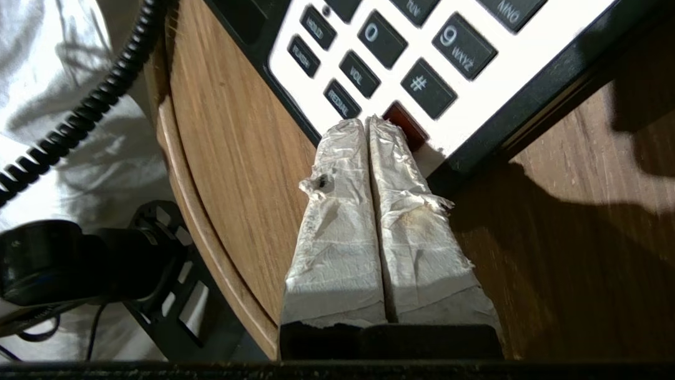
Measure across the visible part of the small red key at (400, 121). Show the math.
True size ≈ 1.5 cm
Edges: (389, 108), (421, 146)
Size in the image = √((421 - 389)² + (146 - 108)²) = 50 px
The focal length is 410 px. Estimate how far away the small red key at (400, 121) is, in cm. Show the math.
Depth = focal length × true size / size in the image = 410 × 1.5 / 50 = 12.3 cm
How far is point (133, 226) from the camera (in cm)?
52.9
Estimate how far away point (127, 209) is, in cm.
55.8
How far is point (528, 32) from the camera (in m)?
0.088
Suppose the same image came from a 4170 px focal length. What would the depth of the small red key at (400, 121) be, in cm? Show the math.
Depth = focal length × true size / size in the image = 4170 × 1.5 / 50 = 125.1 cm
